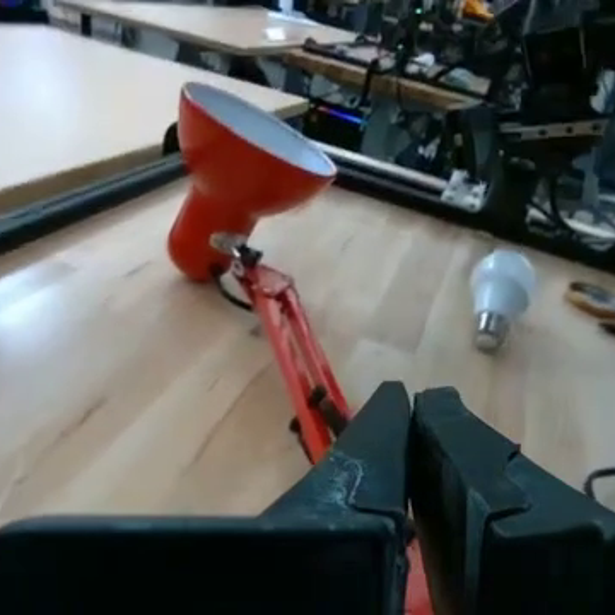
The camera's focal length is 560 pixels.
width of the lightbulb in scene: 0.049 m
